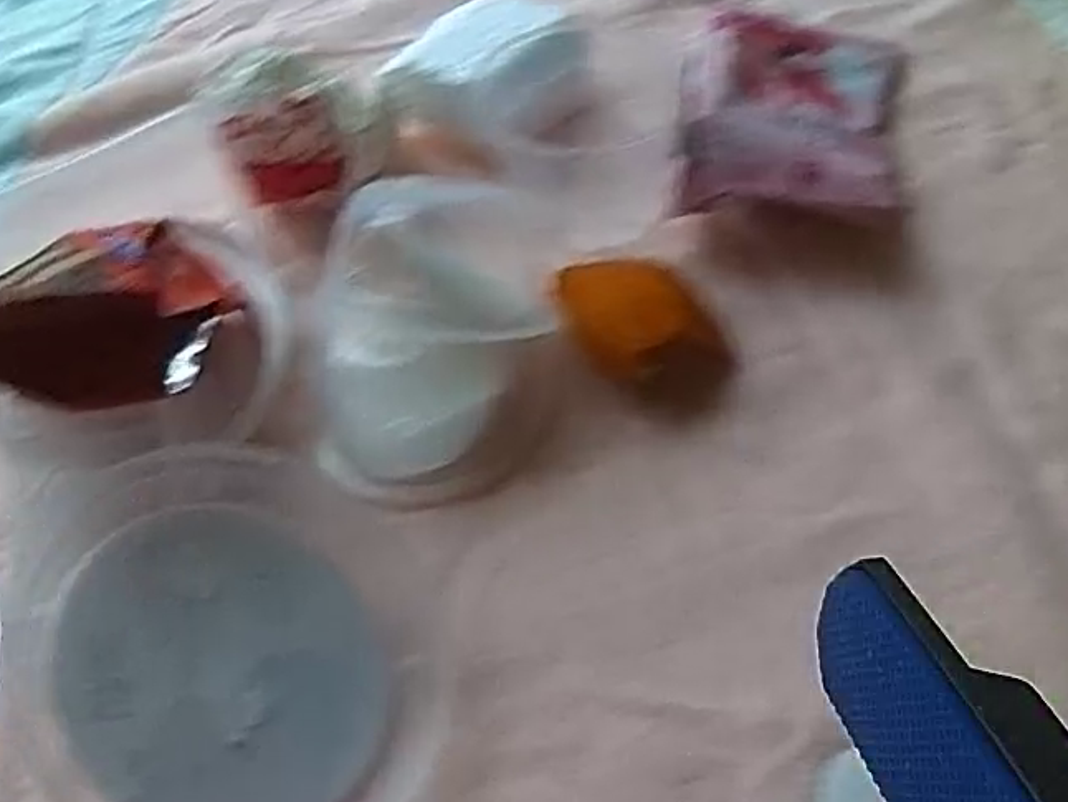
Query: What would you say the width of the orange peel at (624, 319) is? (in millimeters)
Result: Probably around 34mm.
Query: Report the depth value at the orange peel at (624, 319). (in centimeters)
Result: I'd say 25.9cm.
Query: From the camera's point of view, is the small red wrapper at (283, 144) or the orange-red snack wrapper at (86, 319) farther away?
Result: The small red wrapper.
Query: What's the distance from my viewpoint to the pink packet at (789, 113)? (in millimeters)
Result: The depth is 303mm.
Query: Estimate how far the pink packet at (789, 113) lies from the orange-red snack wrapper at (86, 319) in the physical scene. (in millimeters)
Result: About 219mm apart.
